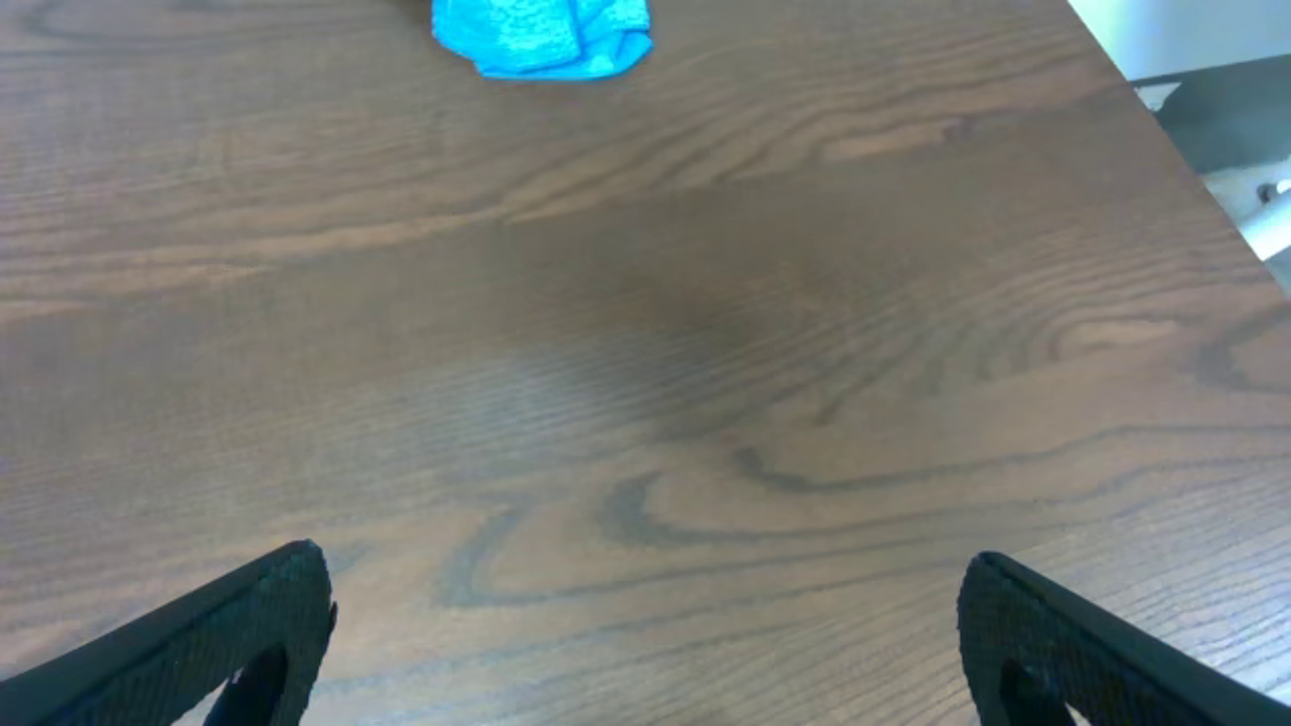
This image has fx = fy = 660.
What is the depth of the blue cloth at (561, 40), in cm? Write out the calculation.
Real span ≈ 15.1 cm
Opposite edges: (440, 40), (650, 40)
Span in pixels = 650 - 440 = 210 px
Depth = focal length × real span / span in pixels = 660 × 15.1 / 210 = 47.5 cm
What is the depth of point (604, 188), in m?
0.437
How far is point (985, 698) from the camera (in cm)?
8.8
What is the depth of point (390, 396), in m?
0.371
